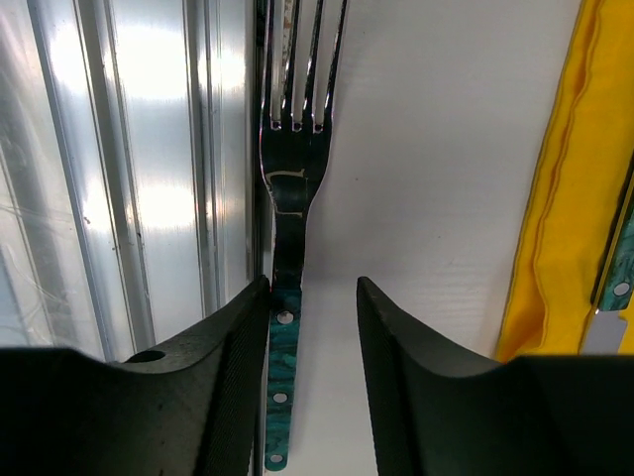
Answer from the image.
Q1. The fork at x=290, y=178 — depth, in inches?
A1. 5.2 inches

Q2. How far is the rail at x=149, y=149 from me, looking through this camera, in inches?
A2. 5.0 inches

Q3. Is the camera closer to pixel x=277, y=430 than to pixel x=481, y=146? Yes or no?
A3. no

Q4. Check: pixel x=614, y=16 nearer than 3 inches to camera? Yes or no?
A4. no

